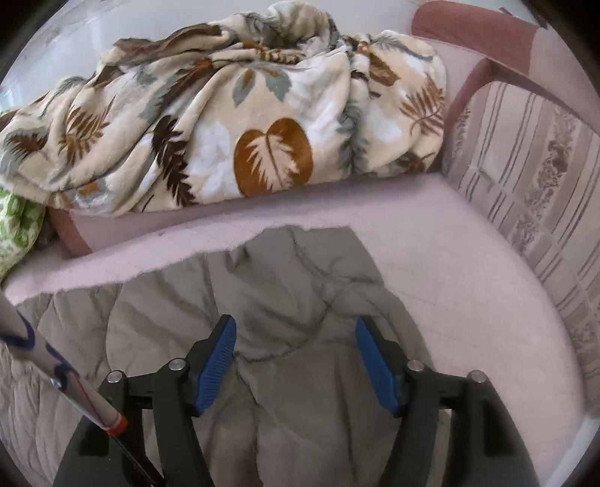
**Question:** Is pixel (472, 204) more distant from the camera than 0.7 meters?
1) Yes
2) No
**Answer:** 2) No

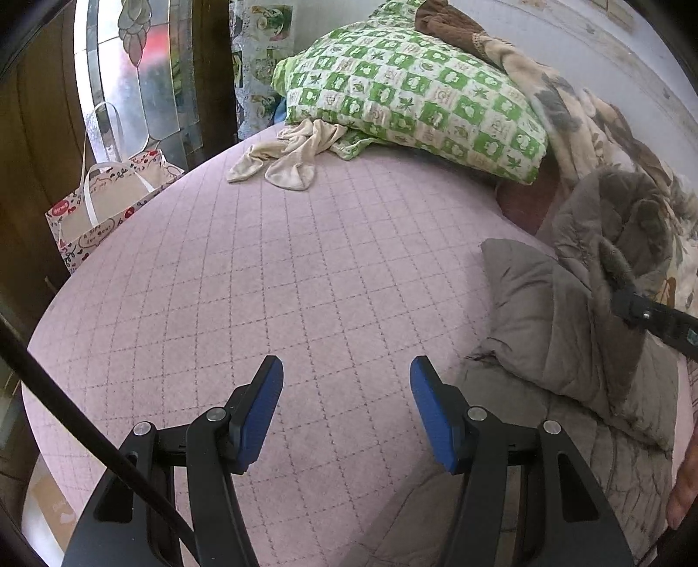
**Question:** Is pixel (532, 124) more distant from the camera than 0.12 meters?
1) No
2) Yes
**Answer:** 2) Yes

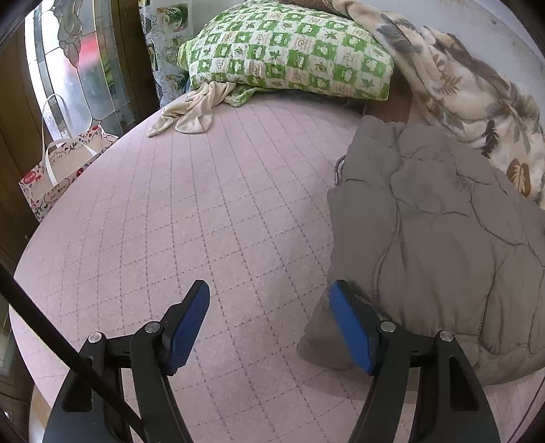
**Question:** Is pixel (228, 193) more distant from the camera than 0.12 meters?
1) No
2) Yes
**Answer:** 2) Yes

